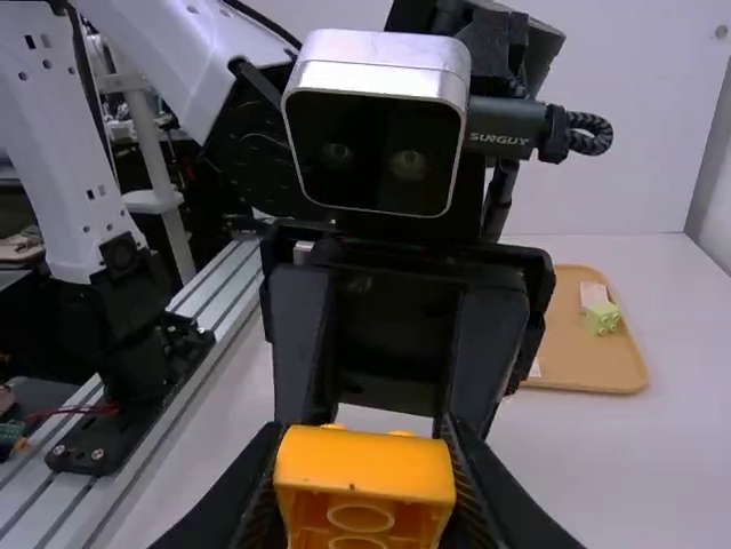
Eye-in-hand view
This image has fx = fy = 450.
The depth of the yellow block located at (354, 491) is 7.3 cm.
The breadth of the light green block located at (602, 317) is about 4.2 cm.
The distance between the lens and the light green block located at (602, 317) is 53.0 cm.
